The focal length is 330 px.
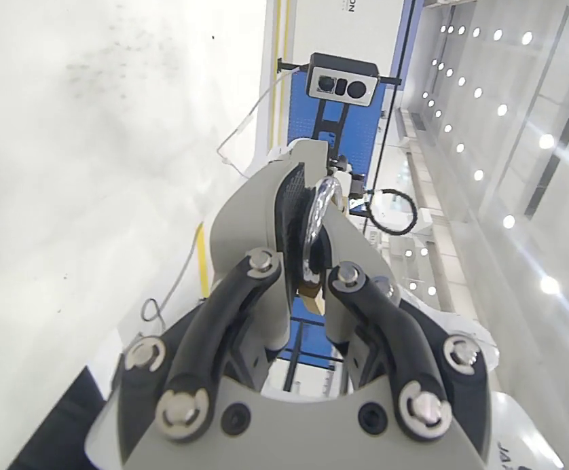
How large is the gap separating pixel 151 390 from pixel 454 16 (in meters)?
8.85

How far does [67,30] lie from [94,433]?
18.83 inches

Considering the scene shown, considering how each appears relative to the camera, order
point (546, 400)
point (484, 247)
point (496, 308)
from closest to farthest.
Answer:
point (546, 400)
point (496, 308)
point (484, 247)

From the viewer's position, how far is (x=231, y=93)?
524mm

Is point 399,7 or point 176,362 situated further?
point 399,7

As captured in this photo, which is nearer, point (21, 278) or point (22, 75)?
point (22, 75)

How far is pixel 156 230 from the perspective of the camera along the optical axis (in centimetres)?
41.4

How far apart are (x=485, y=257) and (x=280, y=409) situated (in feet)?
21.88

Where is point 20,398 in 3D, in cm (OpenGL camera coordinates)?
(-20.8, -12.9, -27.5)

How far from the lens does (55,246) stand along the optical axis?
267 millimetres

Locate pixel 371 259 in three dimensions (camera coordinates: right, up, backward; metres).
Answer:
(0.027, -0.008, -0.101)

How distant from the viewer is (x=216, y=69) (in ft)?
1.46

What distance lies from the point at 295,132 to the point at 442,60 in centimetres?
581.2

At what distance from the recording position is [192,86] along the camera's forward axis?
0.40m

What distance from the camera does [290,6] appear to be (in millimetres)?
2567

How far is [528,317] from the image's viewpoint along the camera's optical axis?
15.225 feet

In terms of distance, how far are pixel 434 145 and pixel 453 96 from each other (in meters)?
1.19

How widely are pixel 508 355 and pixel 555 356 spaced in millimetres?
853

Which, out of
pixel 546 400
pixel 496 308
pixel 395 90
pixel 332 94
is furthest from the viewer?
pixel 496 308

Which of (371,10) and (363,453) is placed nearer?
(363,453)

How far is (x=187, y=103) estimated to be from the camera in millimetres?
398

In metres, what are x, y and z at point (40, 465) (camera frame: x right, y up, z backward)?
(-0.474, -0.447, -0.679)

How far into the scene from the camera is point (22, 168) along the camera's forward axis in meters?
0.22
